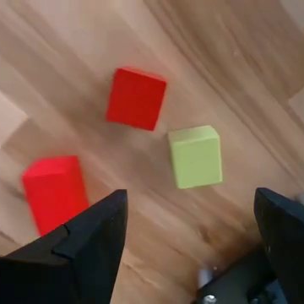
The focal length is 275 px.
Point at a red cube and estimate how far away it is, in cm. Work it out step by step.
Pixel: (136, 100)
Edge pixels: (129, 125), (142, 73)
Apparent size = √((142 - 129)² + (125 - 73)²) = 54 px
True size ≈ 2.9 cm
Distance from the camera = focal length · true size / apparent size = 275 · 2.9 / 54 = 14.8 cm
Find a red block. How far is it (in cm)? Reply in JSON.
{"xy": [53, 193], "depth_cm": 16.6}
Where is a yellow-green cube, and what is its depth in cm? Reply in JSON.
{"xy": [194, 156], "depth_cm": 16.2}
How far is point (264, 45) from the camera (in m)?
0.172
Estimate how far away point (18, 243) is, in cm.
21.3
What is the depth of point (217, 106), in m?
0.184
